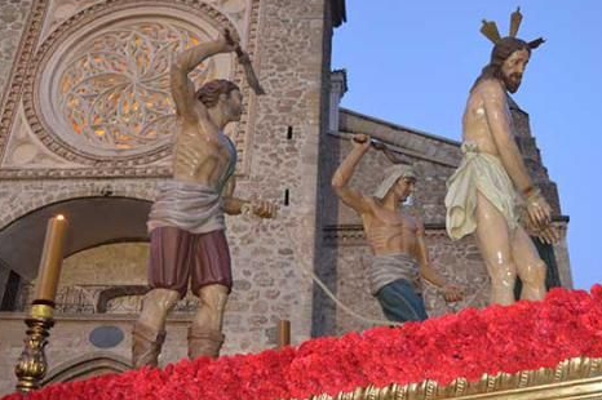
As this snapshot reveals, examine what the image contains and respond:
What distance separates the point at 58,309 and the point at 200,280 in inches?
343

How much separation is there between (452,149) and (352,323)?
12.5ft

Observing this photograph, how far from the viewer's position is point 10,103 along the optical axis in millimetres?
11254

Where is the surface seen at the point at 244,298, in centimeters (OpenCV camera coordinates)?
(-75, 133, 894)

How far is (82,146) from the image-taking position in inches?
425

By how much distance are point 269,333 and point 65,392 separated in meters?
6.38

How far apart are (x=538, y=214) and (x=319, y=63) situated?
8.28 m

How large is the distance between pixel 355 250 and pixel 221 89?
21.7ft

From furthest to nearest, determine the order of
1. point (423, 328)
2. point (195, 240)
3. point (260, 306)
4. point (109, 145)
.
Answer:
point (109, 145) → point (260, 306) → point (195, 240) → point (423, 328)

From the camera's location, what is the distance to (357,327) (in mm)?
9507

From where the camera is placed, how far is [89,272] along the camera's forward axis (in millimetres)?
12222

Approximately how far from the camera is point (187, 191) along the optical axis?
3.49 metres

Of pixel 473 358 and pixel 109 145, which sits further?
pixel 109 145

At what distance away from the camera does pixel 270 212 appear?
394 cm

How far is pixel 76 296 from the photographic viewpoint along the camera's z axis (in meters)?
11.7

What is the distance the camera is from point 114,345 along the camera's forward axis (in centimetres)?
970

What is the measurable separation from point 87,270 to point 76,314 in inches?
94.1

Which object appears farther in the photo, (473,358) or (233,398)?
(233,398)

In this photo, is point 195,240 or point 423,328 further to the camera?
point 195,240

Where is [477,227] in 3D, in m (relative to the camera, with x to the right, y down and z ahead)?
(0.85, 0.13, 3.11)

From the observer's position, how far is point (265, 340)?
8.63 m

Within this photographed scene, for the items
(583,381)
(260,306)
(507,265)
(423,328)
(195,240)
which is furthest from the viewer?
(260,306)

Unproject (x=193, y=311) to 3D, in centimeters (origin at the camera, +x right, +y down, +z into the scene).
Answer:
(-157, 163, 973)
